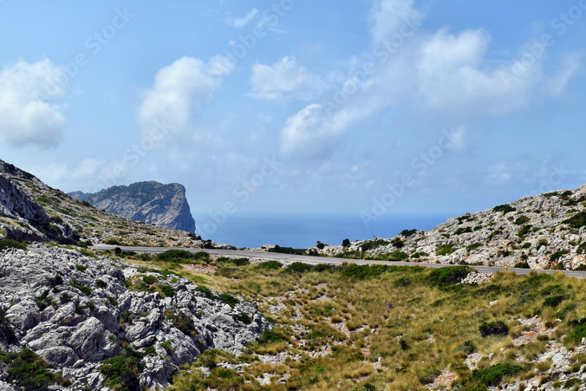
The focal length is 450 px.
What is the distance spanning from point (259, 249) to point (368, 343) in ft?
148

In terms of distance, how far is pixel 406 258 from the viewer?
64.8m

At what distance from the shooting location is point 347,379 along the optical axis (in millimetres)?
27167

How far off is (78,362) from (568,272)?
135 ft

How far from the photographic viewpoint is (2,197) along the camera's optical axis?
61.5m

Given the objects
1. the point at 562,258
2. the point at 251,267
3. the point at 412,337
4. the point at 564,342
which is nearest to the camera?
the point at 564,342

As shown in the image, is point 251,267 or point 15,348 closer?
point 15,348

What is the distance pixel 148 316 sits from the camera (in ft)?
106

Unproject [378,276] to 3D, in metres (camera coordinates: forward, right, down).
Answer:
(53.16, 10.16, 9.70)

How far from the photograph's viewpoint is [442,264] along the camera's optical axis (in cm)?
5516

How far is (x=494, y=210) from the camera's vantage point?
2975 inches

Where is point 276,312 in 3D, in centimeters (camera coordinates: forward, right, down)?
(4257, -154, 1104)

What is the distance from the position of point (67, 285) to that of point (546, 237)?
2084 inches

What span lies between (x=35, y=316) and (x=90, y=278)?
5.63 metres

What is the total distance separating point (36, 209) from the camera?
74623mm

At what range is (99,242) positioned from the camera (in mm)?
80898

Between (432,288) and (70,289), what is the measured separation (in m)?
32.1

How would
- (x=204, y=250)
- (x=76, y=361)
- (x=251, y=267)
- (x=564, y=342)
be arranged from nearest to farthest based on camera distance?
(x=564, y=342) < (x=76, y=361) < (x=251, y=267) < (x=204, y=250)

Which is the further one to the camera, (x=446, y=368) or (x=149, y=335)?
(x=149, y=335)

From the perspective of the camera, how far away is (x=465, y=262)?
57.3 meters

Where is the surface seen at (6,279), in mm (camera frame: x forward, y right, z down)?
(29338, -18007, 5340)

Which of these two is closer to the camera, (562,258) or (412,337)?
(412,337)

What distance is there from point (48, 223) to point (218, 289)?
121 ft
